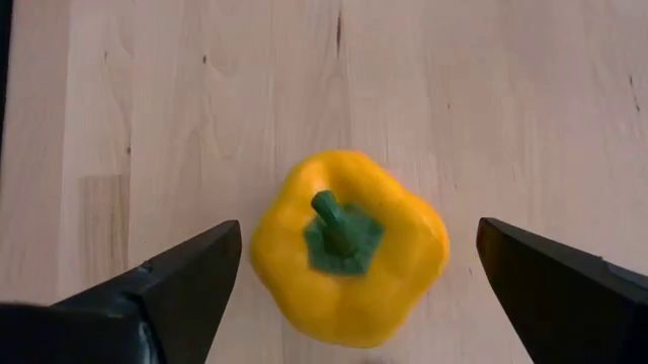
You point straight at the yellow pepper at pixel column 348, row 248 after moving 2 millimeters left and 4 millimeters down.
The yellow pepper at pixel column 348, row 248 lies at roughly 112 millimeters from the camera.
